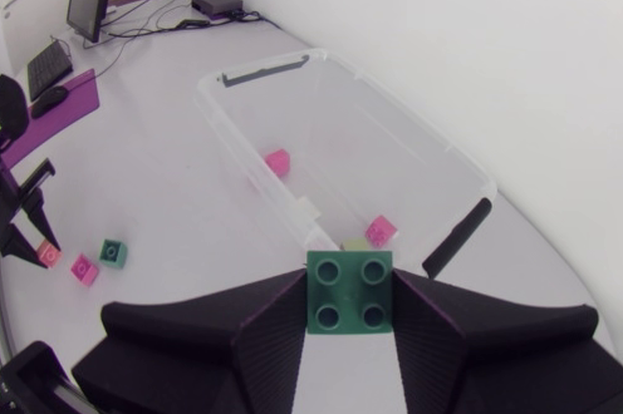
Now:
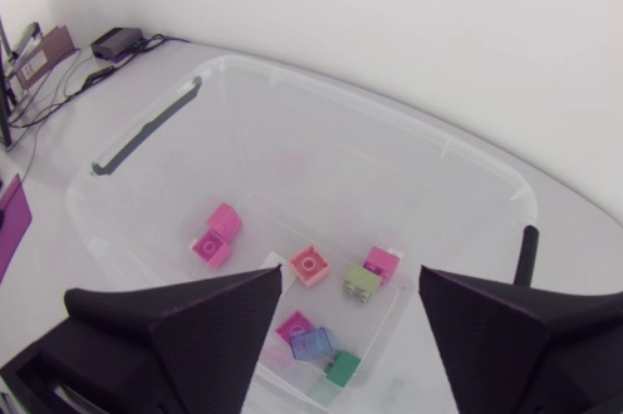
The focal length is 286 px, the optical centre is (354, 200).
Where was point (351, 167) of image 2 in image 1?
[385, 147]
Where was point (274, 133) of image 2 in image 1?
[342, 111]
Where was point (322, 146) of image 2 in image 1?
[371, 128]
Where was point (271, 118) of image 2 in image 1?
[344, 101]
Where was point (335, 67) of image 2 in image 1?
[392, 91]
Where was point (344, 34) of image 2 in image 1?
[407, 68]
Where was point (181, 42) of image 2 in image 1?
[273, 25]
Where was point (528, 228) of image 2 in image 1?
[482, 201]
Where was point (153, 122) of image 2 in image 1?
[267, 70]
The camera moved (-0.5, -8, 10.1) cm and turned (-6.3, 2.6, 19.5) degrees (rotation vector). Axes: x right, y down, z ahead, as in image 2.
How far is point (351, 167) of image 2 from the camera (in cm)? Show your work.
Match in image 1: (385, 147)
Lens distortion: small
Corrected for the turn = (385, 147) rotated by (6.3, -2.6, -19.5) degrees = (348, 109)
Parallax in y = 109 - 167 = -58 px
Pixels from centre = 109 - 200 = -91 px
Depth = (focal length · move down - pixels from centre · move ahead) / parallax = (286 · (-8) - (-91) · 10.1) / (-58) = (-2288 - (-919.1)) / (-58) = -1368.9 / (-58) = 23.6 cm
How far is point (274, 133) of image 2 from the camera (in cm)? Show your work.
Match in image 1: (342, 111)
Lens distortion: small
Corrected for the turn = (342, 111) rotated by (6.3, -2.6, -19.5) degrees = (293, 87)
Parallax in y = 87 - 133 = -46 px
Pixels from centre = 87 - 200 = -113 px
Depth = (focal length · move down - pixels from centre · move ahead) / parallax = (286 · (-8) - (-113) · 10.1) / (-46) = (-2288 - (-1141.3)) / (-46) = -1146.7 / (-46) = 24.9 cm
